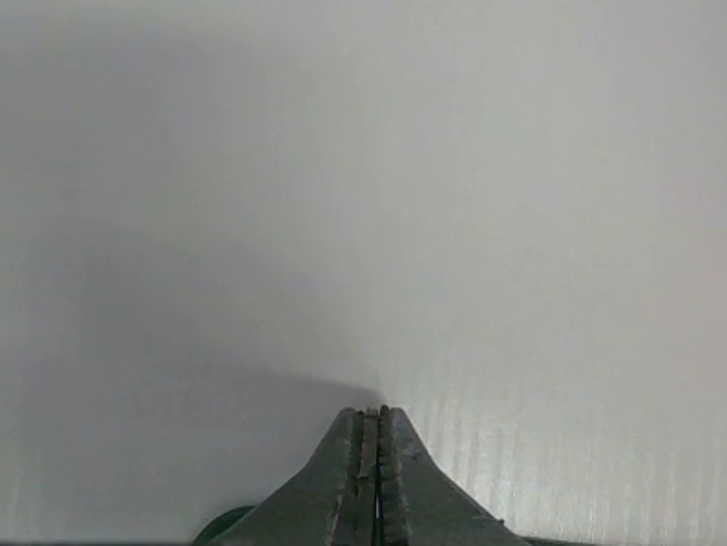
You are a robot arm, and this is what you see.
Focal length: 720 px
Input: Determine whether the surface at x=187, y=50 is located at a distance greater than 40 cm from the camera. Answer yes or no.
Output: No.
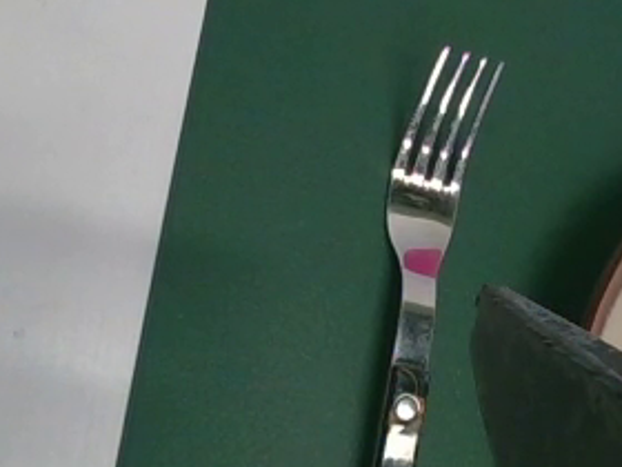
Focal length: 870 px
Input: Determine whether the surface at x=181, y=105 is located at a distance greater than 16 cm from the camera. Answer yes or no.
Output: Yes.
